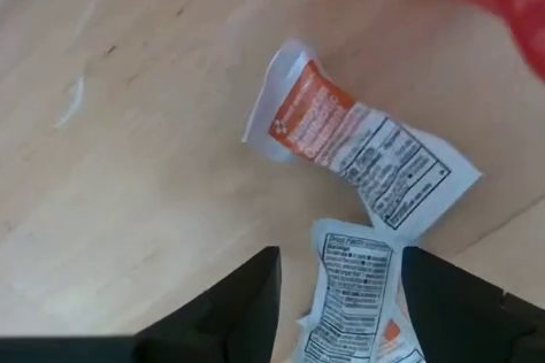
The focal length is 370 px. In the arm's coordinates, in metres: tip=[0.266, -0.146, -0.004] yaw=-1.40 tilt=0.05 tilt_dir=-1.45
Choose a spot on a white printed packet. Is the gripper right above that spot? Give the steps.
White printed packet: at (329, 291)
Going straight down, the gripper lands at: (343, 257)
Error right in the image ≈ -0.004 m
Error up in the image ≈ -0.012 m
Image right, in the arm's axes = (cos(yaw), sin(yaw)) = (cos(-1.40), sin(-1.40)) = (0.170, -0.985)
Image up, in the arm's axes = (-sin(yaw), cos(yaw)) = (0.985, 0.170)
Move = error right · image right + error up · image up = -0.004 · (0.170, -0.985) + (-0.012) · (0.985, 0.170) = (-0.013, 0.002) m
New position = tip + move = (0.266, -0.146) + (-0.013, 0.002) = (0.253, -0.144) m
Distance to move = √((-0.013)² + 0.002²) = 0.013 m
Lined up (within 0.02 m)? 0.013 < 0.02, so yes
